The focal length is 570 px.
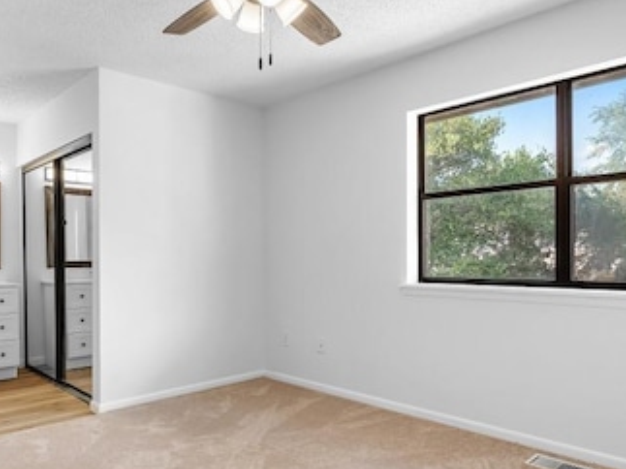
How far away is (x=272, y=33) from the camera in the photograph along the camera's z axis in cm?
338

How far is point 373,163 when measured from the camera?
4230 mm

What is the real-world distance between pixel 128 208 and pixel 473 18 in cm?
259

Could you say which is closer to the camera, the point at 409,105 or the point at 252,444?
the point at 252,444

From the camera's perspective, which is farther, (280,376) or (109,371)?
(280,376)

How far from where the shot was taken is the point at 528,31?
3409 mm

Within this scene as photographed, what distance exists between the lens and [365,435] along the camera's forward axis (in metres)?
3.54

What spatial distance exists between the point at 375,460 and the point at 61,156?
3.33 m

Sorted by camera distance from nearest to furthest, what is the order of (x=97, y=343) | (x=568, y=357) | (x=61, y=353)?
(x=568, y=357), (x=97, y=343), (x=61, y=353)

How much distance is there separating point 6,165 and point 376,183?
361 centimetres

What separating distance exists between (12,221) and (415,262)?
3839mm

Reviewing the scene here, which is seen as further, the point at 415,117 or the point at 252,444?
the point at 415,117

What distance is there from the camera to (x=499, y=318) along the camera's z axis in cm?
357

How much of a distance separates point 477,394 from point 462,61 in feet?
6.81

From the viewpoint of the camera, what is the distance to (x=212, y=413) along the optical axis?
3872 mm

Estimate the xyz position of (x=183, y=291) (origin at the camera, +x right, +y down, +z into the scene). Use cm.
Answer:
(-105, 45, 441)

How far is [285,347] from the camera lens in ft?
16.0

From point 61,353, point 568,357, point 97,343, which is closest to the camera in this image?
point 568,357

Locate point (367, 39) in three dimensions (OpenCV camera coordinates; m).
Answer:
(0.32, -1.21, 3.58)

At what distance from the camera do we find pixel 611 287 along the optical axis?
323 cm

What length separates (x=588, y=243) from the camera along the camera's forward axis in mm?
3346

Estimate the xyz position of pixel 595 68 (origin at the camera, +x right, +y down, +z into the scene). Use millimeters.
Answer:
(1473, -883, 3208)

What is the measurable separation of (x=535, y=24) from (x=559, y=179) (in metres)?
0.89
